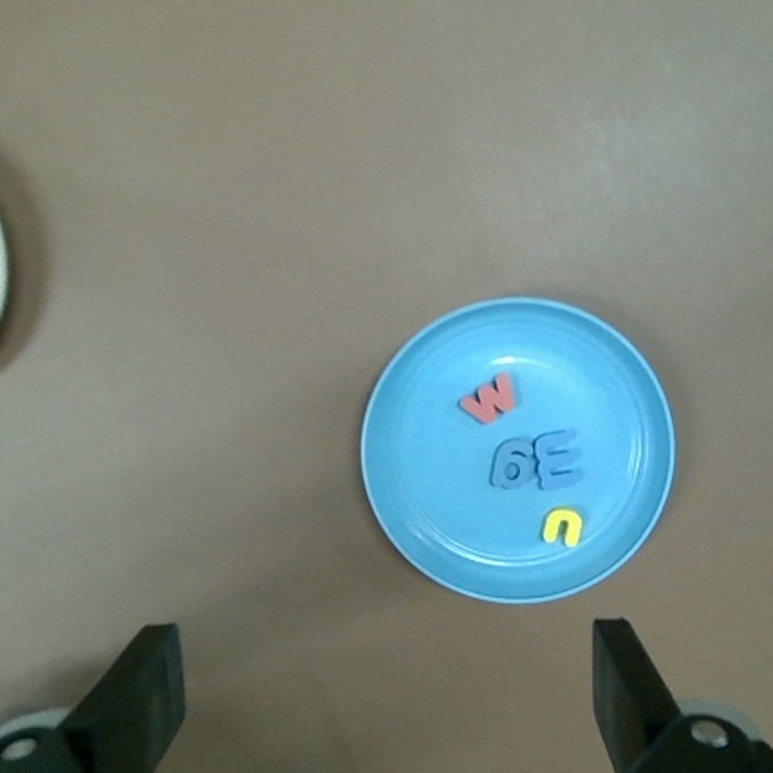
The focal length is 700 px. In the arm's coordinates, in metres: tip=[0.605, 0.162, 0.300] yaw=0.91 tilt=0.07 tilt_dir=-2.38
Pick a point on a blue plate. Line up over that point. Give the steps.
Blue plate: at (517, 450)
Where the gripper would land: (447, 418)
Error right in the picture ~ 0.046 m
Error up in the picture ~ -0.021 m
Picture right, in the arm's axes = (cos(yaw), sin(yaw)) = (cos(0.91), sin(0.91)) = (0.614, 0.790)
Picture up, in the arm's axes = (-sin(yaw), cos(yaw)) = (-0.790, 0.614)
Move = error right * picture right + error up * picture up = 0.046 * (0.614, 0.790) + (-0.021) * (-0.790, 0.614) = (0.045, 0.023) m
Goal = tip + move = (0.605, 0.162) + (0.045, 0.023) = (0.650, 0.185) m
Distance to move = sqrt(0.045**2 + 0.023**2) = 0.051 m
Lined up to begin with (within 0.02 m)? 0.051 >= 0.02, so no
